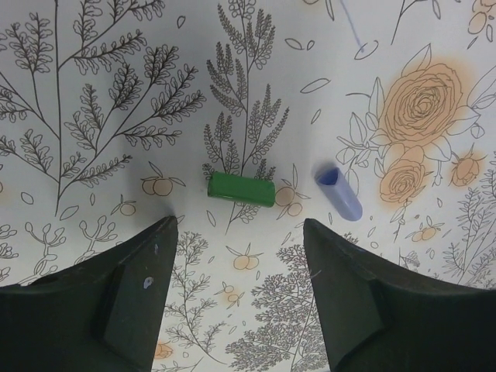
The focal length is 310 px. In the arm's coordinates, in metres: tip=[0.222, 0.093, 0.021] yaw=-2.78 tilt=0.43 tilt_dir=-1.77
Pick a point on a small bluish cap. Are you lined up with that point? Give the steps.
Small bluish cap: pixel (331, 181)
Spot straight below the gripper: (235, 216)
Offset right in the image ≈ 0.049 m
Offset up in the image ≈ 0.018 m
Image right, in the arm's axes = (cos(yaw), sin(yaw)) = (cos(-2.78), sin(-2.78)) = (-0.935, -0.354)
Image up, in the arm's axes = (-sin(yaw), cos(yaw)) = (0.354, -0.935)
Move = offset right * image right + offset up * image up = 0.049 * (-0.935, -0.354) + 0.018 * (0.354, -0.935) = (-0.039, -0.034) m
Target = tip + move = (0.222, 0.093) + (-0.039, -0.034) = (0.183, 0.059) m
Length of the move = sqrt((-0.039)^2 + (-0.034)^2) = 0.052 m
Lined up (within 0.02 m)? 0.052 >= 0.02, so no
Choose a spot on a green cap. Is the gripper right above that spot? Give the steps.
Green cap: pixel (233, 187)
Spot straight below the gripper: (235, 216)
Offset right in the image ≈ -0.002 m
Offset up in the image ≈ 0.021 m
Image right, in the arm's axes = (cos(yaw), sin(yaw)) = (cos(-2.78), sin(-2.78)) = (-0.935, -0.354)
Image up, in the arm's axes = (-sin(yaw), cos(yaw)) = (0.354, -0.935)
Move = offset right * image right + offset up * image up = -0.002 * (-0.935, -0.354) + 0.021 * (0.354, -0.935) = (0.009, -0.019) m
Target = tip + move = (0.222, 0.093) + (0.009, -0.019) = (0.231, 0.074) m
Length of the move = sqrt(0.009^2 + (-0.019)^2) = 0.021 m
Lined up (within 0.02 m)? 0.021 >= 0.02, so no
